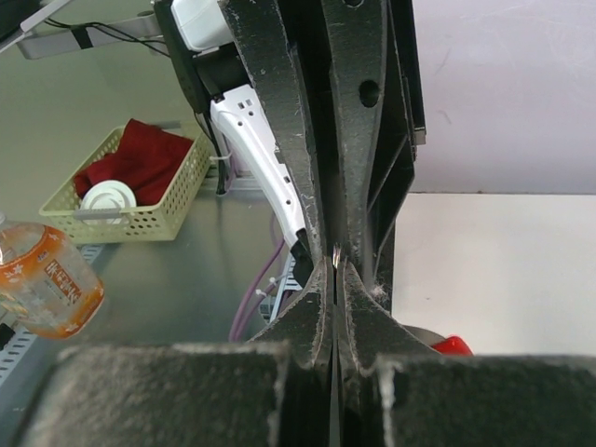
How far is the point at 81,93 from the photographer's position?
1.083 metres

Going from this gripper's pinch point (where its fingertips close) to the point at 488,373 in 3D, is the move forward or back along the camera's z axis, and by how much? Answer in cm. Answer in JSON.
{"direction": "back", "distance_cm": 11.8}

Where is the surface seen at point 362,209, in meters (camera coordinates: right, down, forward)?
(0.024, -0.005, 0.149)

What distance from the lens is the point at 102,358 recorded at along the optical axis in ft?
0.113

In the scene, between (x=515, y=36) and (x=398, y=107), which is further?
(x=515, y=36)

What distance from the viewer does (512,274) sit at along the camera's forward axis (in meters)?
0.546

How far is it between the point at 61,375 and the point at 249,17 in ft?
0.447

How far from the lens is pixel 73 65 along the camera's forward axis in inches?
43.12

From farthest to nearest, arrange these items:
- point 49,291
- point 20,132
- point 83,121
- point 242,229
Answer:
1. point 20,132
2. point 83,121
3. point 242,229
4. point 49,291

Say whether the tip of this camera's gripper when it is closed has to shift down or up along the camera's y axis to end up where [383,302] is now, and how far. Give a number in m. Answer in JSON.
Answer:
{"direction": "down", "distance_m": 0.092}

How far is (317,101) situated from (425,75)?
546mm

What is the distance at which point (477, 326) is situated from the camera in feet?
1.638

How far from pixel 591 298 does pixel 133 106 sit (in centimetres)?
98.6

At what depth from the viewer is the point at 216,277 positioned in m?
0.636

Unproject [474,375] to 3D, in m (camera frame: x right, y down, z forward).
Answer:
(0.014, 0.012, 0.031)

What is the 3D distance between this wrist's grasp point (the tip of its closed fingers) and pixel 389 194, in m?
0.054

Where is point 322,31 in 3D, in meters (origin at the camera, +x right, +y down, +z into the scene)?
(0.009, -0.070, 0.146)

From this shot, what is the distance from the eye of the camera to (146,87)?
3.186 feet

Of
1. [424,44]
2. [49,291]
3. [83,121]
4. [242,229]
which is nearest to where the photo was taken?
[49,291]

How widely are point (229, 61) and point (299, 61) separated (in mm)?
369

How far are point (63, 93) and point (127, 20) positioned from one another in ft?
2.014

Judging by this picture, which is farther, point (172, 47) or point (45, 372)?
point (45, 372)

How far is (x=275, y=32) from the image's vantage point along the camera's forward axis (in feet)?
0.462

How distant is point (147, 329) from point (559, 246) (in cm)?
61.5

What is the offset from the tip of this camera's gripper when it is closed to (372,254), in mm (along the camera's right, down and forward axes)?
(18, -4, 18)

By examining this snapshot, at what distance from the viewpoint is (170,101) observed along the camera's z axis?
3.076ft

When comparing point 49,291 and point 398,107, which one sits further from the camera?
point 49,291
